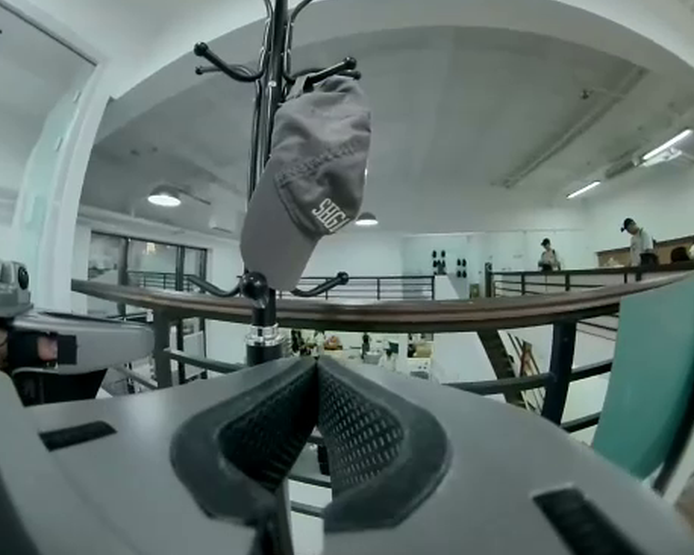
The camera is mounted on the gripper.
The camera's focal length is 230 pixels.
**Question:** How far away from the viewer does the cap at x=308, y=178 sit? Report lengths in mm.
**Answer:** About 216 mm.

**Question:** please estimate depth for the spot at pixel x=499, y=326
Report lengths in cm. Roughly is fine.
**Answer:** 55 cm, roughly.

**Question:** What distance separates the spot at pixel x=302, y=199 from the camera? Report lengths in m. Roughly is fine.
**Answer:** It's about 0.23 m away.

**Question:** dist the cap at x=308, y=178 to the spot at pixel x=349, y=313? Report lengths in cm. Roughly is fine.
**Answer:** They're about 44 cm apart.

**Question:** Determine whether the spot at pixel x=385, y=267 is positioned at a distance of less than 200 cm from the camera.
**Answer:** No.

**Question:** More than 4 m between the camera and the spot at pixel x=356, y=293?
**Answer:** Yes.

